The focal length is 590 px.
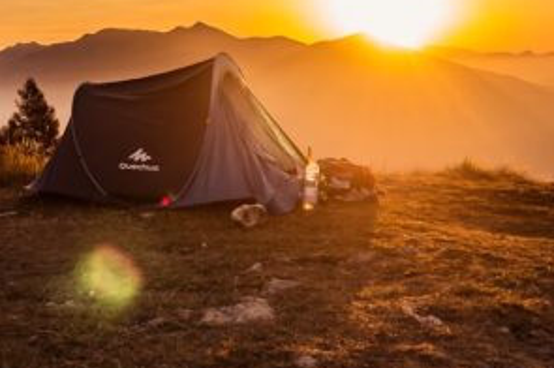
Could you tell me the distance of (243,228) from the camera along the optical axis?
28.0ft

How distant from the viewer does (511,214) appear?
10.2 metres

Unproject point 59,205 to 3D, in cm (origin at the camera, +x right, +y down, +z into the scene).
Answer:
(-367, 35, 998)

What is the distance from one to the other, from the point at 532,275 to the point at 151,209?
5748mm

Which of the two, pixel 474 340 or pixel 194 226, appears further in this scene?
pixel 194 226

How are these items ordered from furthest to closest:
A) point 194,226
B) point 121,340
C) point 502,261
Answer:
point 194,226, point 502,261, point 121,340

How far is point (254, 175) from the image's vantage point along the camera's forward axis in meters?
9.78

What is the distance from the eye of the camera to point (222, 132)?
9.77m

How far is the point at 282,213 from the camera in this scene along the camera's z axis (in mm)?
9443

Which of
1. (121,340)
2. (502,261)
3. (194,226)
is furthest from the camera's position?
(194,226)

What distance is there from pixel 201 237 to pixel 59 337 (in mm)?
3410

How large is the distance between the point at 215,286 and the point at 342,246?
7.14ft

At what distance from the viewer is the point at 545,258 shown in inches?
287

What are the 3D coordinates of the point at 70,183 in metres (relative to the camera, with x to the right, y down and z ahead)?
(-3.59, -0.03, 10.24)

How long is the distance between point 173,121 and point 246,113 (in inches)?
52.5

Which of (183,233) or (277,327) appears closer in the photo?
(277,327)

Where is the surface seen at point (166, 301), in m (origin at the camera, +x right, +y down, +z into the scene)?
(-1.05, 1.10, 5.65)

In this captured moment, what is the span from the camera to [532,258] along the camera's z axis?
7.27 m

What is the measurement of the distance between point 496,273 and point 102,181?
6.56 meters

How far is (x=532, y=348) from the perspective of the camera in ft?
15.8

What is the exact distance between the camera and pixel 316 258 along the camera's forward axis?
7.17 metres

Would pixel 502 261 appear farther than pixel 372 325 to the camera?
Yes

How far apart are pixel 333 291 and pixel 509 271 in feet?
7.06
